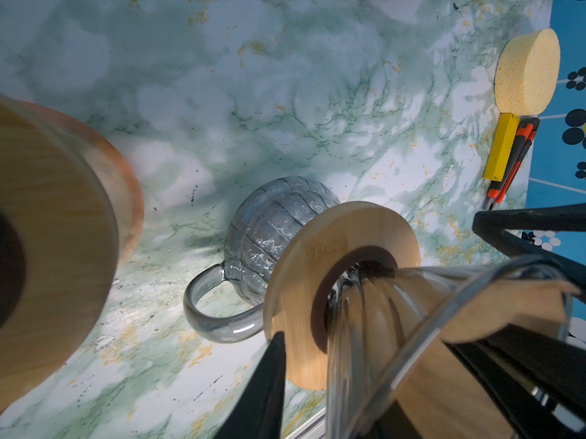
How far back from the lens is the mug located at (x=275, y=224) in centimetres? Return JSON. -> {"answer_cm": 16.8}
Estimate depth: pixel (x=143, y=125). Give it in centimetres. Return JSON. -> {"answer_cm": 16.4}
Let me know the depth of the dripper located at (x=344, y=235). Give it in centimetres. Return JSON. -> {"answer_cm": 11.8}
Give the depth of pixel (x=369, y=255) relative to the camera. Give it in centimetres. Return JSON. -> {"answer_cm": 12.8}
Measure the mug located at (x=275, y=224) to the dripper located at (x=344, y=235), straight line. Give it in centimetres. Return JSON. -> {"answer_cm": 6.2}
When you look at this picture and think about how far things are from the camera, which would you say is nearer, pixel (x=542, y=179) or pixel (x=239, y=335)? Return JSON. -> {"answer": "pixel (x=239, y=335)"}
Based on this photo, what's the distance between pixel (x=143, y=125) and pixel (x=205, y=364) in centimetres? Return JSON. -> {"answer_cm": 18.7}
